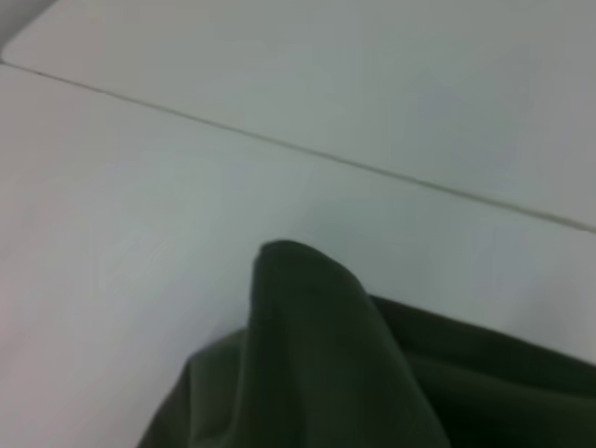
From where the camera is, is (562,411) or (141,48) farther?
(141,48)

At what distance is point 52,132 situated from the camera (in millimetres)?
529

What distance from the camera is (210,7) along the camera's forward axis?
0.58m

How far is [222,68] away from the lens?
1.698 ft

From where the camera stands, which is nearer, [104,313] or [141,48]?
[104,313]

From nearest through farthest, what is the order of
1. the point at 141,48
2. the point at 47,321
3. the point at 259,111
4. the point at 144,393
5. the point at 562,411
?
the point at 562,411 → the point at 144,393 → the point at 47,321 → the point at 259,111 → the point at 141,48

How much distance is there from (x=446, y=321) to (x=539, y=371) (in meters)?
0.05

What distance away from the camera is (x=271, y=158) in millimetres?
434

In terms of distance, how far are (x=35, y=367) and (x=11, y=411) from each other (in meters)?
0.03

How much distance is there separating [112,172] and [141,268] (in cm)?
10.2

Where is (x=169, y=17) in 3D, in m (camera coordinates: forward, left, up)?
(0.592, 0.115, 0.185)

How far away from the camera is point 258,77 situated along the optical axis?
497mm

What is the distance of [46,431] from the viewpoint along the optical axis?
0.35 metres

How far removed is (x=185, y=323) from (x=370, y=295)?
104 millimetres

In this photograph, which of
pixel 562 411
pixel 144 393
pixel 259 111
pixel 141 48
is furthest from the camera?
pixel 141 48

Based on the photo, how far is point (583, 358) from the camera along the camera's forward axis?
29.1cm

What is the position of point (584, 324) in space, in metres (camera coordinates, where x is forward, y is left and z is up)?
(0.301, -0.133, -0.046)

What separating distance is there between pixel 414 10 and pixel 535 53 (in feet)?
0.35

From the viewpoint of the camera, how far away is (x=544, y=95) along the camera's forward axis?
1.313 feet

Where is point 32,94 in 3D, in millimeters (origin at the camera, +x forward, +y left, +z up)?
(575, 228, 112)

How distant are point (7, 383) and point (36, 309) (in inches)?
1.92

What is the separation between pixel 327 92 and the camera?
46.2 cm
